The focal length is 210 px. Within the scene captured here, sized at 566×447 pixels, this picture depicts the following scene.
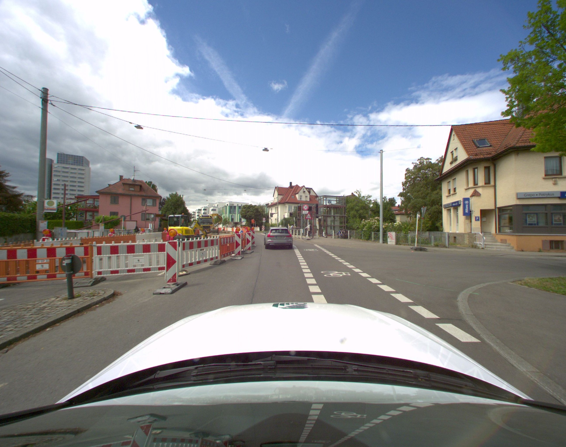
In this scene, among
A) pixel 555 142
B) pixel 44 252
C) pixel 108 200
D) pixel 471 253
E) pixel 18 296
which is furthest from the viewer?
pixel 108 200

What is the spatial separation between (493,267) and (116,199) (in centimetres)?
5003

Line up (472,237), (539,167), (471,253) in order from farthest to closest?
(472,237) → (539,167) → (471,253)

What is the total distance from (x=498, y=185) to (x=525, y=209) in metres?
2.75

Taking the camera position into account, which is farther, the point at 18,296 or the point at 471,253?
the point at 471,253

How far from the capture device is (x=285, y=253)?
1186 centimetres

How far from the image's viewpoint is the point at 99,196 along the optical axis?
3745 centimetres

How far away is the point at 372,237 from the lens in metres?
20.7

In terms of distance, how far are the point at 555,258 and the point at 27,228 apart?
33.6 meters

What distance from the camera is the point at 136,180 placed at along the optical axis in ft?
144

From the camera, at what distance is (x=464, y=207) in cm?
1852

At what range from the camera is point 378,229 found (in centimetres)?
2082

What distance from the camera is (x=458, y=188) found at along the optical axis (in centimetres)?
2115

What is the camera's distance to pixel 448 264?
28.8 ft

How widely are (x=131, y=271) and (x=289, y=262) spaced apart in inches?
210

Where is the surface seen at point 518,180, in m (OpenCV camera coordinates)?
(17.09, -3.01, 15.61)

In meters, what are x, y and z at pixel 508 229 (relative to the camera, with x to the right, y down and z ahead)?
(19.57, 0.59, 18.71)

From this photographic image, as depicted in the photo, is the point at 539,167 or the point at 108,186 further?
the point at 108,186

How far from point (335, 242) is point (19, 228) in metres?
23.0

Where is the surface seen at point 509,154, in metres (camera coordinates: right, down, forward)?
(17.07, -5.12, 16.25)

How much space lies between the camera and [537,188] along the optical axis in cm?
1527

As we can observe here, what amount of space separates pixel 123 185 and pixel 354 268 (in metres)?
47.4

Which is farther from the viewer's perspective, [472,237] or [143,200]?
[143,200]
